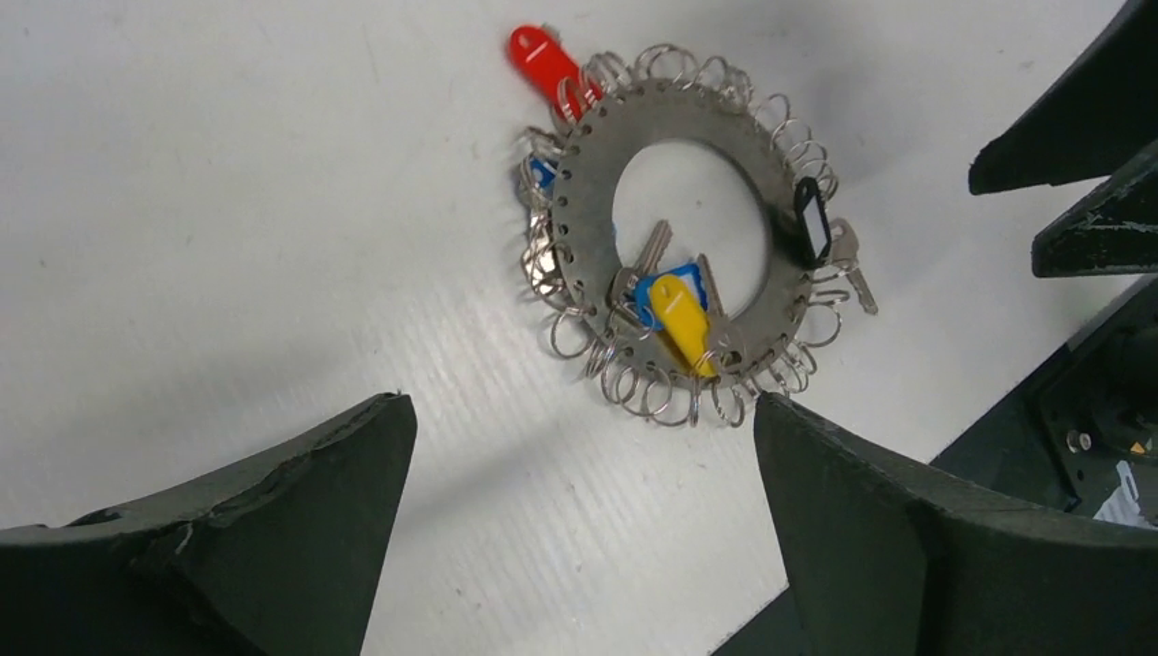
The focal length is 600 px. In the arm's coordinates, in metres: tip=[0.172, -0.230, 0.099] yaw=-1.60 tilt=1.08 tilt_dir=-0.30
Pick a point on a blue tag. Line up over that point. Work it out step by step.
Blue tag: at (686, 272)
Going straight down, the gripper lands at: (485, 412)
Gap right in the picture ≈ 0.082 m
Gap up in the picture ≈ 0.060 m
Picture right, in the arm's axes = (cos(yaw), sin(yaw)) = (cos(-1.60), sin(-1.60)) = (-0.029, -1.000)
Picture up, in the arm's axes = (-sin(yaw), cos(yaw)) = (1.000, -0.029)
Move = gap right × picture right + gap up × picture up = 0.082 × (-0.029, -1.000) + 0.060 × (1.000, -0.029) = (0.058, -0.084) m
Target = tip + move = (0.172, -0.230) + (0.058, -0.084) = (0.230, -0.314) m
Length of the move = √(0.058² + (-0.084)²) = 0.102 m
Already lined up (within 0.02 m)? 0.102 ≥ 0.02, so no
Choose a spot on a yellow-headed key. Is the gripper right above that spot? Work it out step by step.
Yellow-headed key: at (682, 315)
Going straight down, the gripper lands at: (485, 412)
Gap right in the picture ≈ 0.076 m
Gap up in the picture ≈ 0.040 m
Picture right, in the arm's axes = (cos(yaw), sin(yaw)) = (cos(-1.60), sin(-1.60)) = (-0.029, -1.000)
Picture up, in the arm's axes = (-sin(yaw), cos(yaw)) = (1.000, -0.029)
Move = gap right × picture right + gap up × picture up = 0.076 × (-0.029, -1.000) + 0.040 × (1.000, -0.029) = (0.038, -0.077) m
Target = tip + move = (0.172, -0.230) + (0.038, -0.077) = (0.210, -0.307) m
Length of the move = √(0.038² + (-0.077)²) = 0.086 m
Lined up (within 0.02 m)? 0.086 ≥ 0.02, so no
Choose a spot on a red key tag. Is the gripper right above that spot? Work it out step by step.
Red key tag: at (552, 71)
Going straight down, the gripper lands at: (485, 412)
Gap right in the picture ≈ 0.020 m
Gap up in the picture ≈ 0.138 m
Picture right, in the arm's axes = (cos(yaw), sin(yaw)) = (cos(-1.60), sin(-1.60)) = (-0.029, -1.000)
Picture up, in the arm's axes = (-sin(yaw), cos(yaw)) = (1.000, -0.029)
Move = gap right × picture right + gap up × picture up = 0.020 × (-0.029, -1.000) + 0.138 × (1.000, -0.029) = (0.137, -0.024) m
Target = tip + move = (0.172, -0.230) + (0.137, -0.024) = (0.309, -0.254) m
Length of the move = √(0.137² + (-0.024)²) = 0.139 m
Lined up (within 0.02 m)? 0.139 ≥ 0.02, so no
